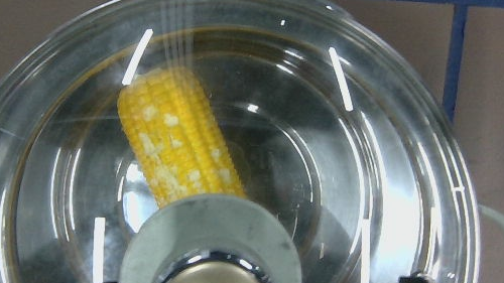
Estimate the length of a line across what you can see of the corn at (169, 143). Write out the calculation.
Physical size: about 4.7 cm
Edges: (137, 157), (217, 125)
Apparent size = sqrt((217 - 137)^2 + (157 - 125)^2) = 86 px
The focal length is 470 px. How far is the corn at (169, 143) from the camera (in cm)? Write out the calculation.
Depth = focal length * physical size / apparent size = 470 * 4.7 / 86 = 25.7 cm
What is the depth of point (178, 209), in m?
0.179
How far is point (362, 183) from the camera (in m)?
0.260
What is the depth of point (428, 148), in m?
0.232
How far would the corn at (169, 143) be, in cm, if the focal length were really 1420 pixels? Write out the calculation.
Depth = focal length * physical size / apparent size = 1420 * 4.7 / 86 = 77.6 cm
